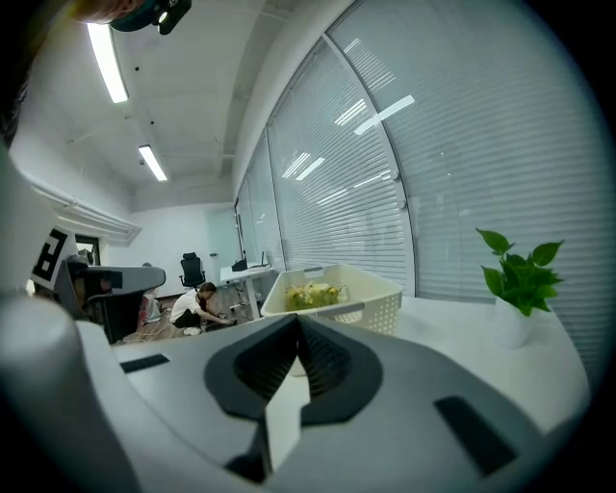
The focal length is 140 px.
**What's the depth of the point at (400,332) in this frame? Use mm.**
281 mm or so.

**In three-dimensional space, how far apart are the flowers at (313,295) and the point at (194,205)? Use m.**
Around 4.492 m, point to point.

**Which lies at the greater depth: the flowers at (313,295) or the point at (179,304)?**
The point at (179,304).

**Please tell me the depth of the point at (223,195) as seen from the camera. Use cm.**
Somewhere near 390.5 cm.

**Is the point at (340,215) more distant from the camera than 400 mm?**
yes

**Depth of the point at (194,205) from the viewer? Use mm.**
About 3498 mm from the camera.

